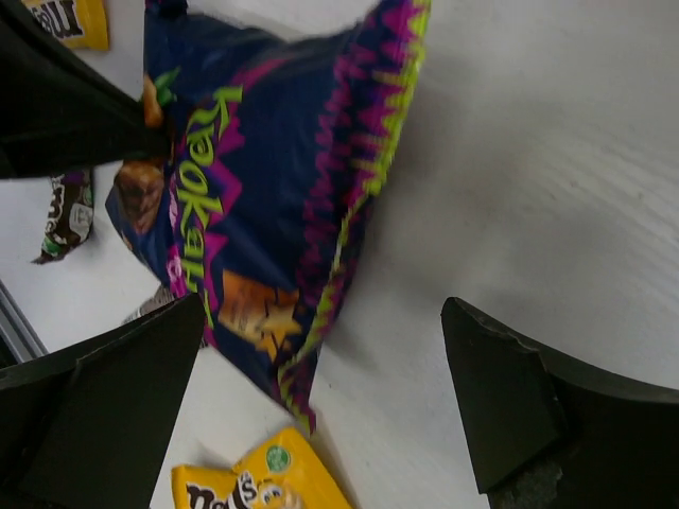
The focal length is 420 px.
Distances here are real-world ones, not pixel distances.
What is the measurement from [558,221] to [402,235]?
72mm

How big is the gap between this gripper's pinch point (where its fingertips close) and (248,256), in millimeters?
56

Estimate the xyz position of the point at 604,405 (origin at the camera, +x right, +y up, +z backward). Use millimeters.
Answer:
(39, -21, -61)

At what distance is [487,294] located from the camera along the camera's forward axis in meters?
0.195

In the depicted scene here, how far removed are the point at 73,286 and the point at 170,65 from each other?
0.268 meters

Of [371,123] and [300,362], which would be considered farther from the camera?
[300,362]

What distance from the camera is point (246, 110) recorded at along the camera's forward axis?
0.177 meters

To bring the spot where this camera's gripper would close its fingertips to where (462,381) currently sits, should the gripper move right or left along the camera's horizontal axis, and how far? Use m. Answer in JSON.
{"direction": "right", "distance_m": 0.045}

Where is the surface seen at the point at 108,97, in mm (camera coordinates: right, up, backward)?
(-125, 89, -223)

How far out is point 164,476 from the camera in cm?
33.3

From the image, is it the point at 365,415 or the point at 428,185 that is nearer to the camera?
the point at 428,185

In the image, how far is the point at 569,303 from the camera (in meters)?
0.178

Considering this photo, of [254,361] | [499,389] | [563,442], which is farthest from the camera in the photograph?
[254,361]

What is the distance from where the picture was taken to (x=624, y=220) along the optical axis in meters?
0.166

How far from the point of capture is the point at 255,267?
188 mm

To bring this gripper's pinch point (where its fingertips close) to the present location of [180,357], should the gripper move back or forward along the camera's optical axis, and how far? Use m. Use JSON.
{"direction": "back", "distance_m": 0.020}

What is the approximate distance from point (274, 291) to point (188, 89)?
0.109 m

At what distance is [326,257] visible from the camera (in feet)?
0.605

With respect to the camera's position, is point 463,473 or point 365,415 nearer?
point 463,473

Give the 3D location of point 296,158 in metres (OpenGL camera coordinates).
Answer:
(-0.017, 0.041, -0.165)

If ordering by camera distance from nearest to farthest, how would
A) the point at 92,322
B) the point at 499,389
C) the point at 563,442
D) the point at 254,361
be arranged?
the point at 563,442 → the point at 499,389 → the point at 254,361 → the point at 92,322

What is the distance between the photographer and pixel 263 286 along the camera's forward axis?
7.38 inches

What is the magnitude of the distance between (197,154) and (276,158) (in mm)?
49

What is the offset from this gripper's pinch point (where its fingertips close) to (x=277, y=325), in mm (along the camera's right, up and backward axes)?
(-21, -12, -35)

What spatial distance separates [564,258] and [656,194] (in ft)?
0.132

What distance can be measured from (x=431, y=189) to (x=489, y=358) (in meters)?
0.117

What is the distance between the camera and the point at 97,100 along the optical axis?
21.0cm
